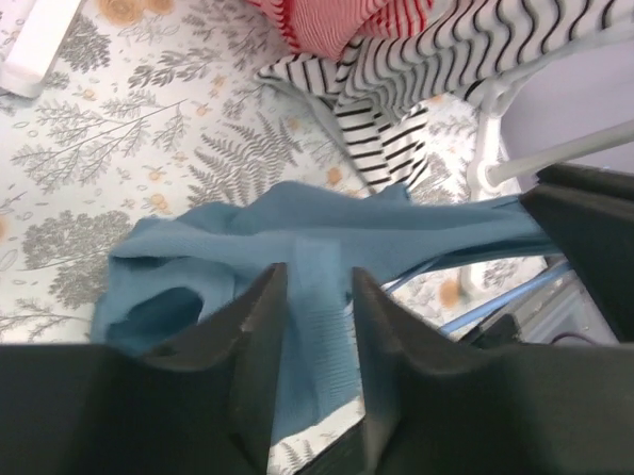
Q1. How close are the fingertips to the fabric at (x=320, y=3), distance-wise? Answer in centimeters. No need to be exact.
A1. 31

